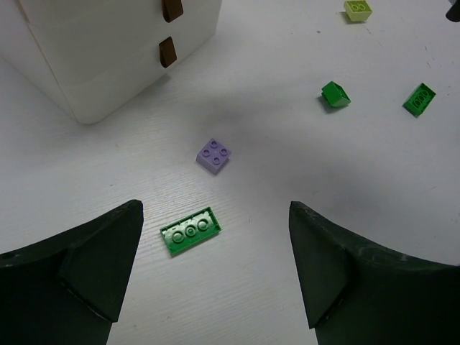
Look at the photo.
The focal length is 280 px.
State whether the chunkier dark green brick at x=338, y=98 appears left or right of the gripper. -> right
From the wrist camera view, how far is the small green brick at x=194, y=229 from the fingertips, in centimetres? Round it. -> 19
